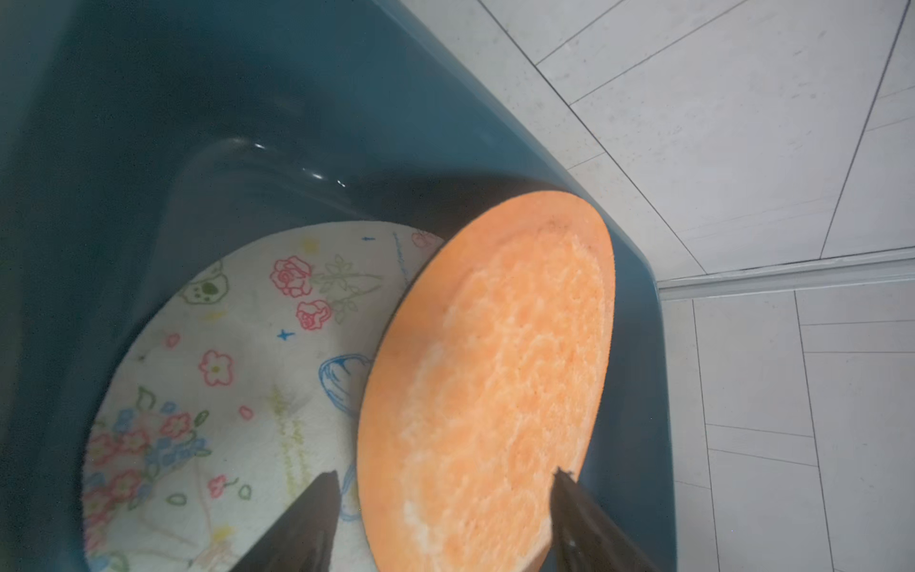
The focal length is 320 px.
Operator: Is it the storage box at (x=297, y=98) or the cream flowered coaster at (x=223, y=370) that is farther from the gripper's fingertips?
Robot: storage box
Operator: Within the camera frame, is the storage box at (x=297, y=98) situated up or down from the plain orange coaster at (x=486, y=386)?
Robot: up
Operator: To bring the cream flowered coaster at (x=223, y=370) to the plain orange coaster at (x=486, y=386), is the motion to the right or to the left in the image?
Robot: right
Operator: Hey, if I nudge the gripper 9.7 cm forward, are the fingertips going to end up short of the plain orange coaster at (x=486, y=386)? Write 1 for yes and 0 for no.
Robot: 0
